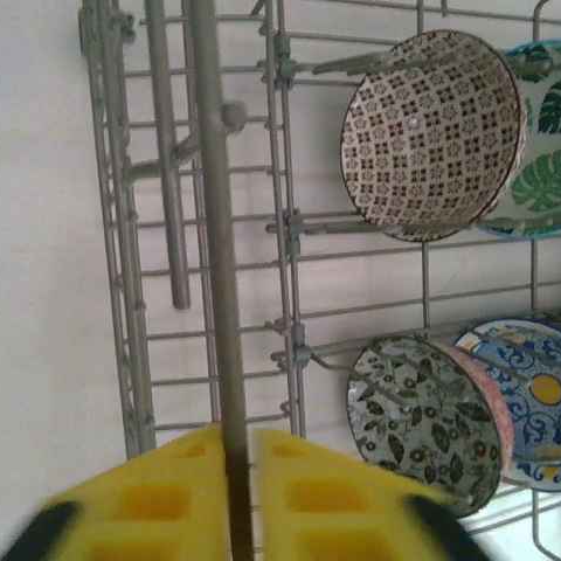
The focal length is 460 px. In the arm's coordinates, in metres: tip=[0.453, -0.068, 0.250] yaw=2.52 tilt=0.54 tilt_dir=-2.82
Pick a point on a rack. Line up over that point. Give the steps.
Rack: pixel (270, 75)
Going straight down, the gripper lands at: (129, 326)
Gap right in the image ≈ 0.096 m
Gap up in the image ≈ 0.171 m
Image right, in the arm's axes = (cos(yaw), sin(yaw)) = (cos(2.52), sin(2.52)) = (-0.813, 0.582)
Image up, in the arm's axes = (-sin(yaw), cos(yaw)) = (-0.582, -0.813)
Move = gap right × image right + gap up × image up = 0.096 × (-0.813, 0.582) + 0.171 × (-0.582, -0.813) = (-0.178, -0.083) m
New position = tip + move = (0.453, -0.068) + (-0.178, -0.083) = (0.275, -0.151) m
Length of the move = √((-0.178)² + (-0.083)²) = 0.196 m
Lined up before the move (within 0.02 m)? 0.196 ≥ 0.02, so no
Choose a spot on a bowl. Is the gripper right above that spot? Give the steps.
Bowl: pixel (434, 134)
Going straight down, the gripper lands at: (129, 326)
Gap right in the image ≈ 0.194 m
Gap up in the image ≈ 0.126 m
Image right, in the arm's axes = (cos(yaw), sin(yaw)) = (cos(2.52), sin(2.52)) = (-0.813, 0.582)
Image up, in the arm's axes = (-sin(yaw), cos(yaw)) = (-0.582, -0.813)
Move = gap right × image right + gap up × image up = 0.194 × (-0.813, 0.582) + 0.126 × (-0.582, -0.813) = (-0.231, 0.010) m
New position = tip + move = (0.453, -0.068) + (-0.231, 0.010) = (0.222, -0.058) m
Length of the move = √((-0.231)² + 0.010²) = 0.231 m
Lined up (within 0.02 m)? 0.231 ≥ 0.02, so no
